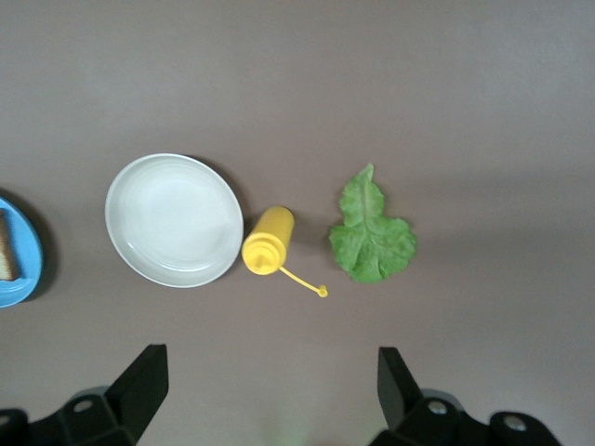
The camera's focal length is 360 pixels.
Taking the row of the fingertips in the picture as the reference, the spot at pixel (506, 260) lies above it.
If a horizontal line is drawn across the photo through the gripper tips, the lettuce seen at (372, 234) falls above it.
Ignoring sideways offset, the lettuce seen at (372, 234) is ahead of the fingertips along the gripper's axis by 34.5 cm.
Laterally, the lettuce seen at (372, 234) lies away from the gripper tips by 11.6 cm right.
